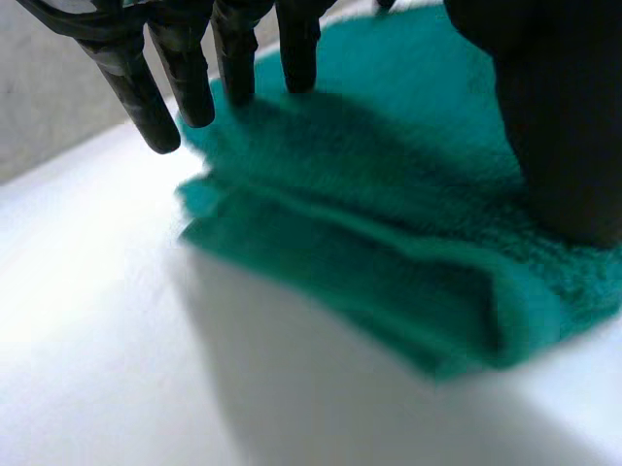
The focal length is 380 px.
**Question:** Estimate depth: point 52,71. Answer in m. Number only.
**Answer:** 0.536

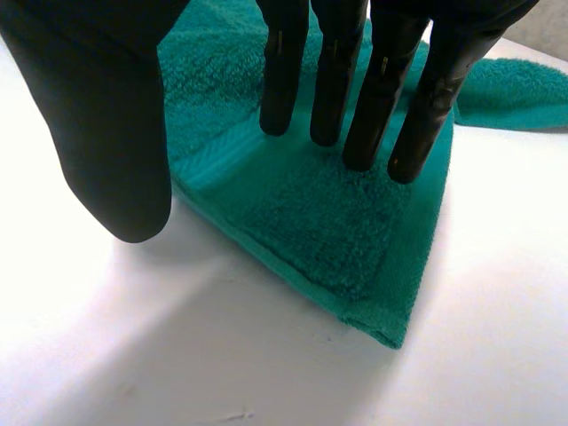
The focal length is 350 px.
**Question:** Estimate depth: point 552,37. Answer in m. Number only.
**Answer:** 0.548

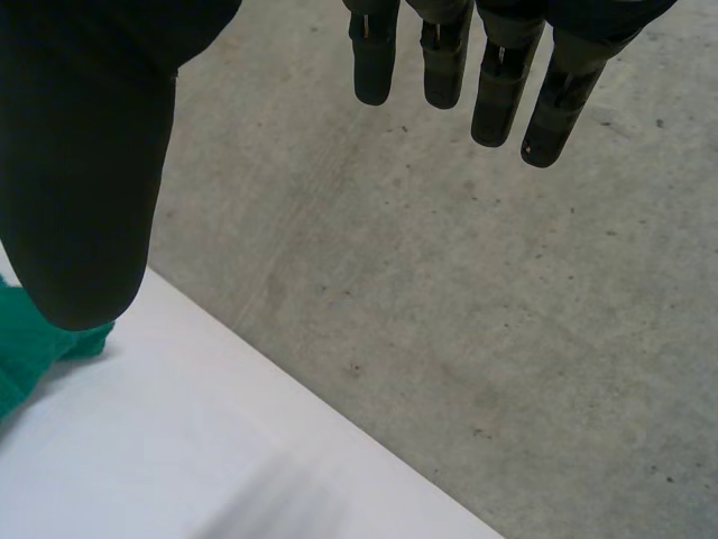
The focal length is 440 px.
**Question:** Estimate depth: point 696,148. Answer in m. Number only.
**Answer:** 0.560

